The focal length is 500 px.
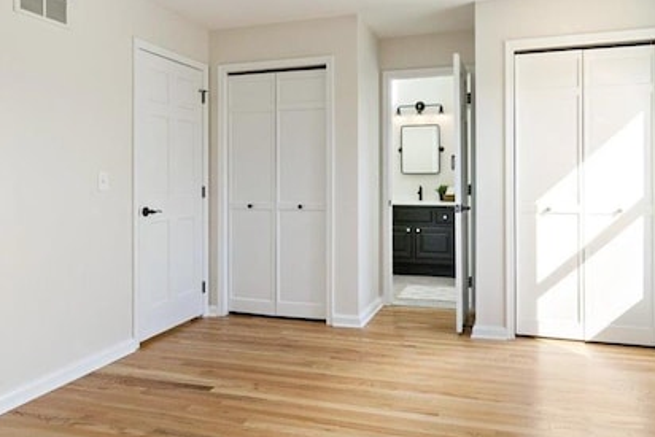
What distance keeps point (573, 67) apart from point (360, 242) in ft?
6.81

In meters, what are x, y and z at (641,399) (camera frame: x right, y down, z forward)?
(1.67, 0.96, 2.61)

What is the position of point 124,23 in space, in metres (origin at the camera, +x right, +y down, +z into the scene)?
(-1.40, -1.36, 3.46)

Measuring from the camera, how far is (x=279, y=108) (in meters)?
4.24

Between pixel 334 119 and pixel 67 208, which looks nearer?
pixel 67 208

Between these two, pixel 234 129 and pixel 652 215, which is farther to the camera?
pixel 234 129

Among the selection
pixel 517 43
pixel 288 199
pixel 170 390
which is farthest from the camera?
pixel 288 199

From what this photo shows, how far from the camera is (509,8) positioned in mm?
3498

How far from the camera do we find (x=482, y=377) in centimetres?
297

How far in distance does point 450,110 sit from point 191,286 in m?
3.89

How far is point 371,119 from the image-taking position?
173 inches

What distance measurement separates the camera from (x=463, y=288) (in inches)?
150

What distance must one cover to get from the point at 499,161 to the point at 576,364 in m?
1.46

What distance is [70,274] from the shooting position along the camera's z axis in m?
3.14

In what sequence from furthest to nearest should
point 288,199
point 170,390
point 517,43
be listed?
1. point 288,199
2. point 517,43
3. point 170,390

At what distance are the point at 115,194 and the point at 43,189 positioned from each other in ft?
1.78

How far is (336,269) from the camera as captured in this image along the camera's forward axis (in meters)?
4.14

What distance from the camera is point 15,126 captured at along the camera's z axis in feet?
8.97

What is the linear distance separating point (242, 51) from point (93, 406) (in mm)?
2917

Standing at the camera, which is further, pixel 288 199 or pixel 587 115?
pixel 288 199

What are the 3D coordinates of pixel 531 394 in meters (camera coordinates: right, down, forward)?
(1.11, 0.95, 2.71)

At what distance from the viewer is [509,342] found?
141 inches

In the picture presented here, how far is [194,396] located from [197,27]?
117 inches
